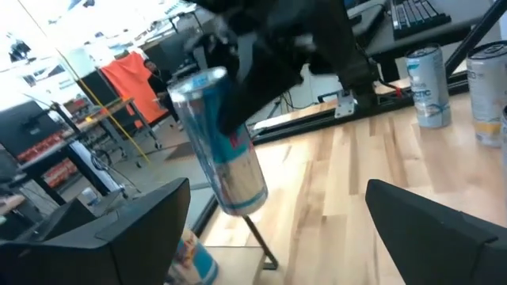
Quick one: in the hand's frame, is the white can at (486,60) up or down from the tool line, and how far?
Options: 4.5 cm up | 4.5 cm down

4.5 cm up

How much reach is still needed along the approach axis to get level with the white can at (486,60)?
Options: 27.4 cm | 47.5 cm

27.4 cm

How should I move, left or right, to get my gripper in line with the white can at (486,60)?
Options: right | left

right

